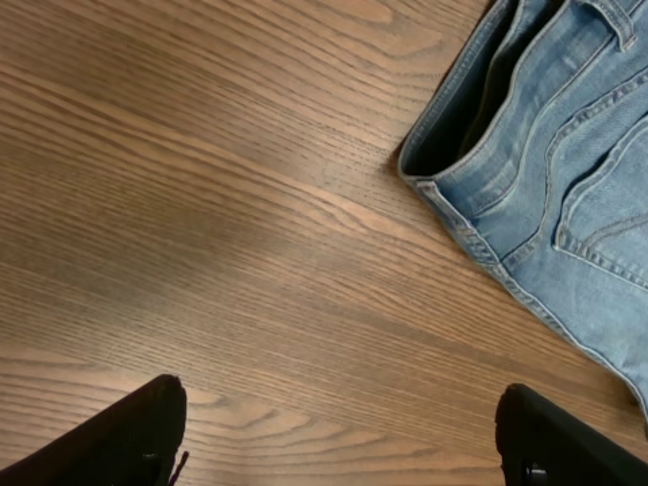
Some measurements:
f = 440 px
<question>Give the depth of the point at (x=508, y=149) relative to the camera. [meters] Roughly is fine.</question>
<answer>Somewhere near 0.28 meters.</answer>
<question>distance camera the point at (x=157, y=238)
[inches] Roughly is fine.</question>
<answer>Roughly 11 inches from the viewpoint.</answer>
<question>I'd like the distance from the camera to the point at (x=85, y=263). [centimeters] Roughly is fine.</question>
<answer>Depth: 28 centimeters.</answer>
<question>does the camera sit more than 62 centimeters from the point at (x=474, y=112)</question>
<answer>No</answer>
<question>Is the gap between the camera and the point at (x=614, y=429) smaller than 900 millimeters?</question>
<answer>Yes</answer>
